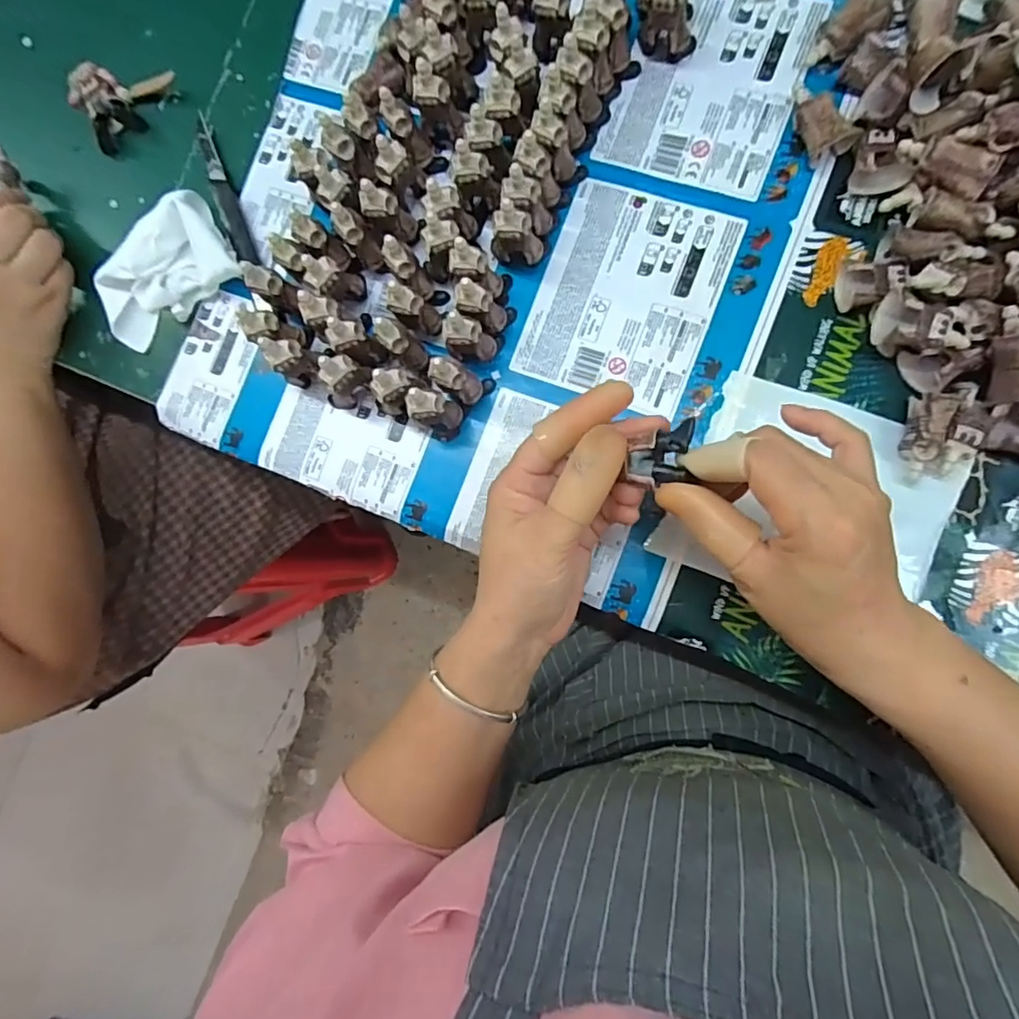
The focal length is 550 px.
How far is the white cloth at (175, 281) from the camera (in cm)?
38.3
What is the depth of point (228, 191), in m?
0.388
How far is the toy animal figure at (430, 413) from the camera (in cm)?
33.0
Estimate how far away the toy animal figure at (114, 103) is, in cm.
40.3
